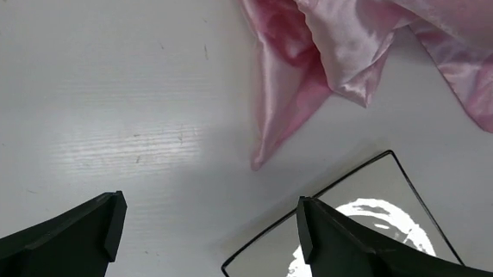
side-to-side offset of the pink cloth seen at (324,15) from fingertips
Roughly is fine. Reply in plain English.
The left/right displacement of the pink cloth relative to the tool tip is 0.08 m to the right.
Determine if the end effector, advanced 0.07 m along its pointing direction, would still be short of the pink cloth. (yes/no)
yes
